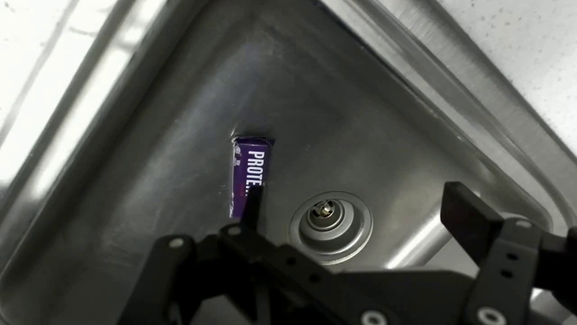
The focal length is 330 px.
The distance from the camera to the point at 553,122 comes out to 0.278 meters.
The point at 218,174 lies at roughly 0.384 meters from the camera.
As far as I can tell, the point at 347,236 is 0.463 meters from the camera.
